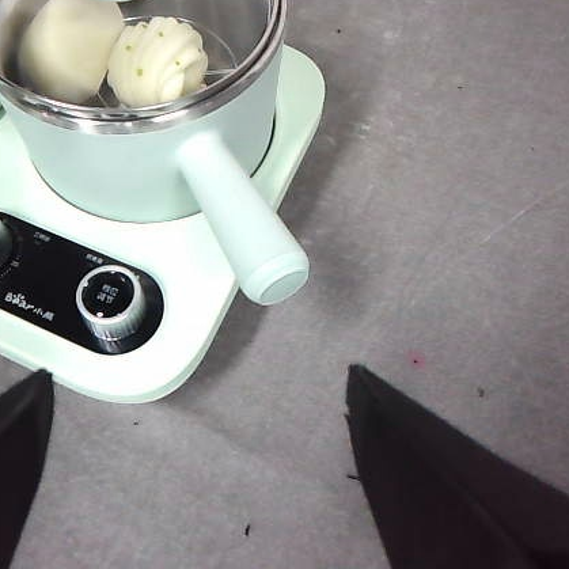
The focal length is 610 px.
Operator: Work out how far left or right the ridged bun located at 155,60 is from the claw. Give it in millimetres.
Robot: 22 millimetres left
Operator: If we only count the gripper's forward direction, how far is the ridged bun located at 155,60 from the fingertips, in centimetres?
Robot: 23.1 centimetres
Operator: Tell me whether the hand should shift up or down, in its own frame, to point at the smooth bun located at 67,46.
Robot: up
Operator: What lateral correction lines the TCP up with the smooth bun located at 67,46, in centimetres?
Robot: 6.9 centimetres left
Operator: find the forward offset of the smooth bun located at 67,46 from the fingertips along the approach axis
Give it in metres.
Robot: 0.237 metres
